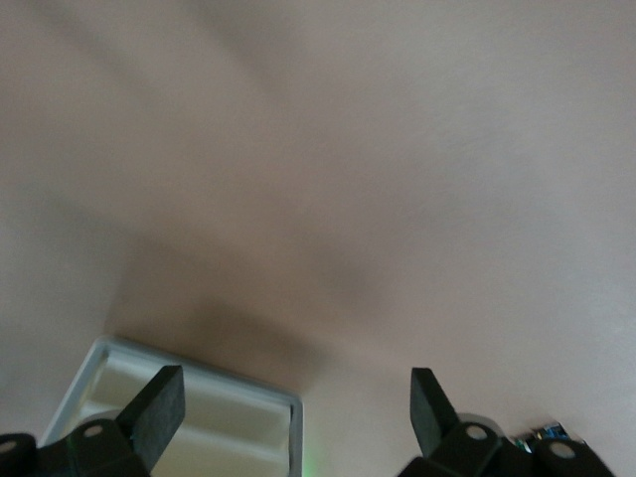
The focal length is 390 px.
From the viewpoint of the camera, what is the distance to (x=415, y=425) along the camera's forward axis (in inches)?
5.47

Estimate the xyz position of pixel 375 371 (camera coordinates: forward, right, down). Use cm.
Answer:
(51.3, 7.2, 17.1)

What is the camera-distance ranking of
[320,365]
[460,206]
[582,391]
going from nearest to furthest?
[460,206], [320,365], [582,391]

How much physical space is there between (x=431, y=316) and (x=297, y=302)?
6.16 inches

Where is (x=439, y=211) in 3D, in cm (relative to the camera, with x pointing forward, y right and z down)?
(35.8, 11.0, -2.9)

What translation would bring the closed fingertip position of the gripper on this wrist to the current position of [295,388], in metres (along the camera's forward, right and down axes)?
(0.376, -0.025, 0.142)

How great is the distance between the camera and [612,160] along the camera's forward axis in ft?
1.068

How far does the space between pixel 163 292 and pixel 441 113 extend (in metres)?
0.336

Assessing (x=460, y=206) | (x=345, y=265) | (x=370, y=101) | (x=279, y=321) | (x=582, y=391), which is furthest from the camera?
(x=582, y=391)

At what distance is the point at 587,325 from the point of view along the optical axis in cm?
45.5

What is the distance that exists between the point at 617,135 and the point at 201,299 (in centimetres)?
42.4

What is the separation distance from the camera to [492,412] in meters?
0.577

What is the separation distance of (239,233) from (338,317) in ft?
0.513

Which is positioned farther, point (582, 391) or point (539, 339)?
point (582, 391)

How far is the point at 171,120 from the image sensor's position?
0.308m

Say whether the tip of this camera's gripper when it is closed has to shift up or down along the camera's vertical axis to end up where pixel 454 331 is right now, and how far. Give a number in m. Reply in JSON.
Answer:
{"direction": "down", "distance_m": 0.044}

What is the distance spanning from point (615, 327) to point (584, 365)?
76 millimetres

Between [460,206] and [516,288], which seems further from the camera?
[516,288]

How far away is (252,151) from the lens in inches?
12.75

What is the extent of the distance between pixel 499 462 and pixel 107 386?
0.476m

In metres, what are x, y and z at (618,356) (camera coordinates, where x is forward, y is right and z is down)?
(0.491, 0.382, 0.146)

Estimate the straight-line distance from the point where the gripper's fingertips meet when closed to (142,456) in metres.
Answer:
0.063

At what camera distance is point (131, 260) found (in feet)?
1.307

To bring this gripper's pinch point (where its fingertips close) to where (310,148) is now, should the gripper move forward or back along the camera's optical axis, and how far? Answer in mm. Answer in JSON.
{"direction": "forward", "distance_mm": 158}

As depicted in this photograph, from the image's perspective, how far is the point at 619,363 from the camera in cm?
49.9

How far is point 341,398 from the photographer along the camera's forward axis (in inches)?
21.86

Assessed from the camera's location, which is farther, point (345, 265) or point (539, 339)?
point (539, 339)
